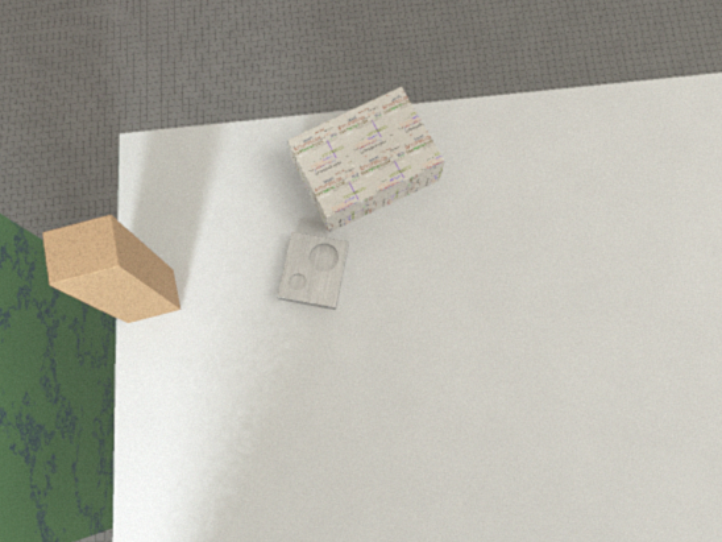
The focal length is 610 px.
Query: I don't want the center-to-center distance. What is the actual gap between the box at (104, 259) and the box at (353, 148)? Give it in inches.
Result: 7
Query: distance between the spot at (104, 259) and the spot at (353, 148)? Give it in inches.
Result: 11
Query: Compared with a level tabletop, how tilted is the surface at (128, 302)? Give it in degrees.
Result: 90
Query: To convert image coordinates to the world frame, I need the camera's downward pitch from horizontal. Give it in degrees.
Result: 74
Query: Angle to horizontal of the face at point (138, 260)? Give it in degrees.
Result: 90
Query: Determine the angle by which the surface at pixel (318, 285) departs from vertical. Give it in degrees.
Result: 90
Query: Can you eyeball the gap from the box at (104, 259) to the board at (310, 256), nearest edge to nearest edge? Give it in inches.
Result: 4
